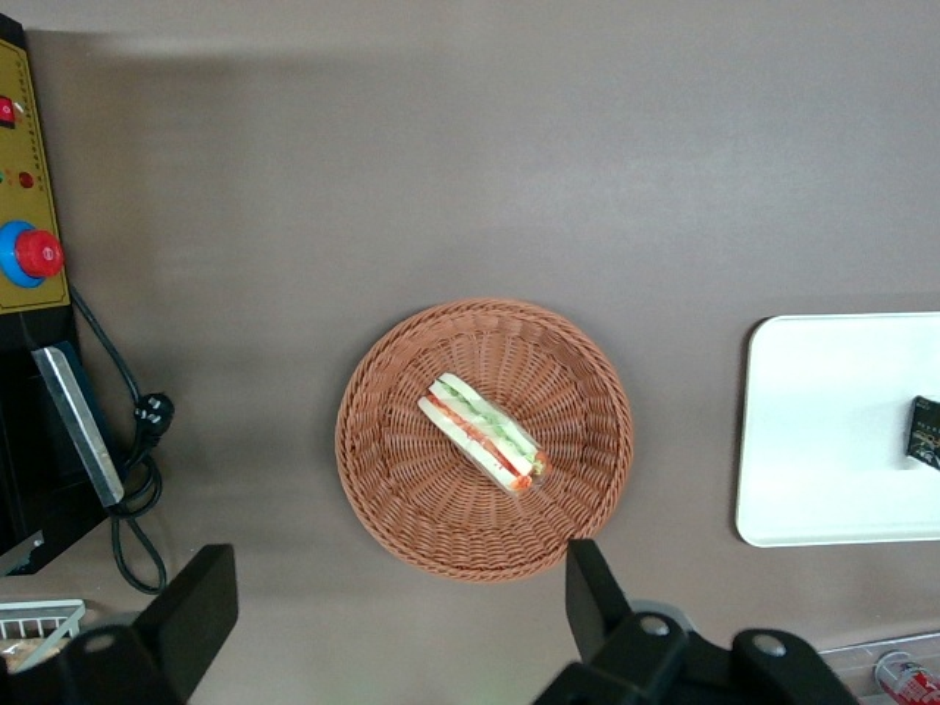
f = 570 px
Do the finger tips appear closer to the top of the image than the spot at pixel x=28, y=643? Yes
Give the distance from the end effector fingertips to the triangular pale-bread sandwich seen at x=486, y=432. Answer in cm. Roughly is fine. Around 35 cm
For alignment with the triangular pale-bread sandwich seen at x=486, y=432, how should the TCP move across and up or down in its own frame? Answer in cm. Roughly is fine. 3 cm right and 7 cm down
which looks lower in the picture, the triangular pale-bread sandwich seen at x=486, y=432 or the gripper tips The gripper tips
